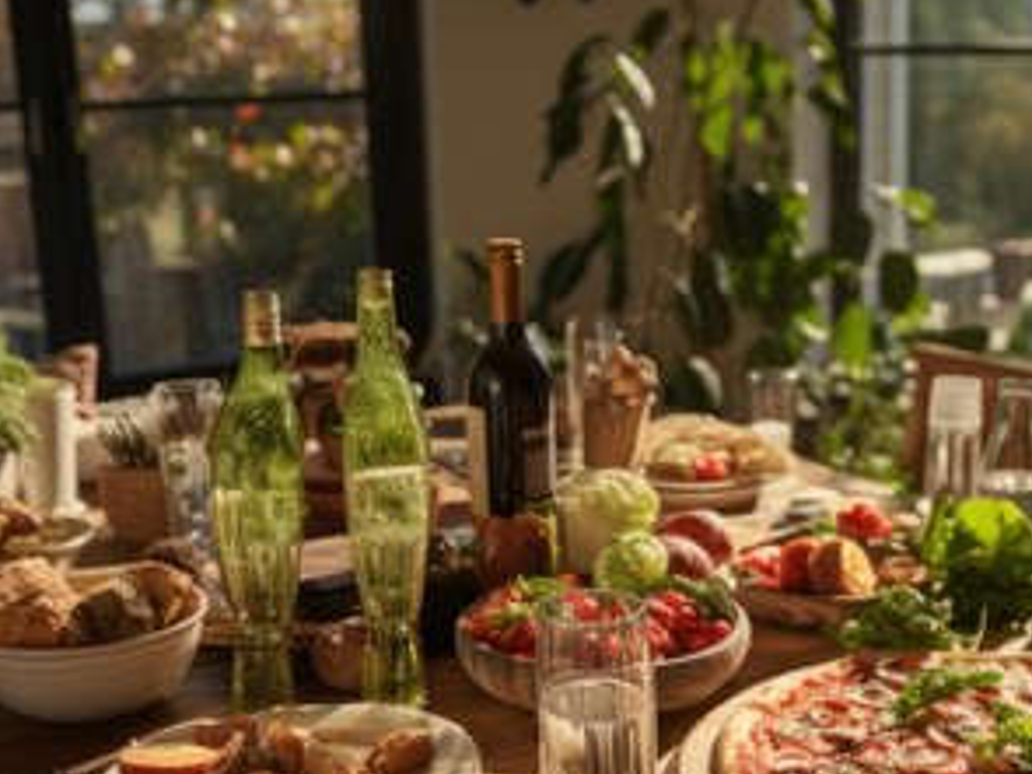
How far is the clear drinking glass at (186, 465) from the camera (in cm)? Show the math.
Endpoints: (186, 377), (186, 545)
Physical size: about 19.4 cm
Size in pixels = 545 - 377 = 168 px
Focal length: about 1780 px
Depth = focal length * physical size / size in pixels = 1780 * 19.4 / 168 = 205.5 cm
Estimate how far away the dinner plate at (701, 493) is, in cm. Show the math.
Endpoints: (650, 485), (766, 485)
Physical size: about 15.4 cm
Size in pixels = 766 - 650 = 116 px
Depth = focal length * physical size / size in pixels = 1780 * 15.4 / 116 = 236.3 cm
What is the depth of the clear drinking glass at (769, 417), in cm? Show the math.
Endpoints: (788, 368), (788, 456)
Physical size: about 12.9 cm
Size in pixels = 456 - 368 = 88 px
Depth = focal length * physical size / size in pixels = 1780 * 12.9 / 88 = 260.9 cm
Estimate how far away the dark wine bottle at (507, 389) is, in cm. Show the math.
Endpoints: (505, 237), (516, 579)
Physical size: about 37.8 cm
Size in pixels = sqrt((516 - 505)^2 + (579 - 237)^2) = 342 px
Depth = focal length * physical size / size in pixels = 1780 * 37.8 / 342 = 196.7 cm
